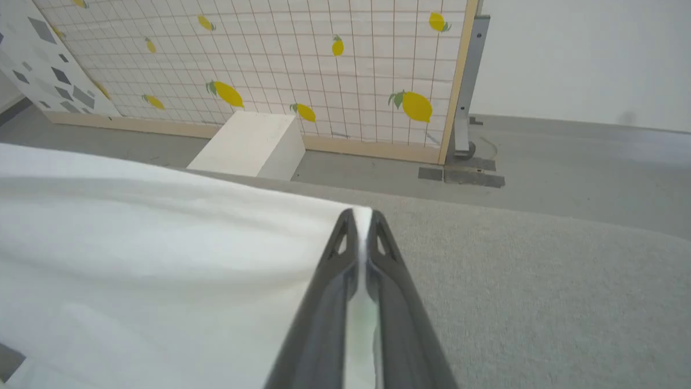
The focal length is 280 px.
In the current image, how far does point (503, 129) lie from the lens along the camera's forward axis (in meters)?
0.91

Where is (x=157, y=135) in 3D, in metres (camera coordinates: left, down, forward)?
(0.778, -0.245, 1.165)

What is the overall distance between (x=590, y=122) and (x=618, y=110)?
72 mm

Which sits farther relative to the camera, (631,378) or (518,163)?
(518,163)

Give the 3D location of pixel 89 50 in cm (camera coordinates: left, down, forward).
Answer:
(85.7, -48.1, 91.0)

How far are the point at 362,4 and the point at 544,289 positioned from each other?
0.62 m

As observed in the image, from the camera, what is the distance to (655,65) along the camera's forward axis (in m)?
0.66

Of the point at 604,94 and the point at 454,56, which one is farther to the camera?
the point at 604,94

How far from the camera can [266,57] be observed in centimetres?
76.2

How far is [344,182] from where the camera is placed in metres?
0.87

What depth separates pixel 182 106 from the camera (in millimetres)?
1001

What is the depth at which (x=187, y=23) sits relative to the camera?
0.74 metres

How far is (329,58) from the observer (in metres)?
0.71

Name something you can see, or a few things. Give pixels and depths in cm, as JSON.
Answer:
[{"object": "white box", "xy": [248, 143], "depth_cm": 83.1}]

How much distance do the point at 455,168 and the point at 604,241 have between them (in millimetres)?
583

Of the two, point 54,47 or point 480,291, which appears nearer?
point 480,291

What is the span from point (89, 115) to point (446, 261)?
1.58 m

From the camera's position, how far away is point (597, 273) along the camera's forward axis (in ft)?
0.88
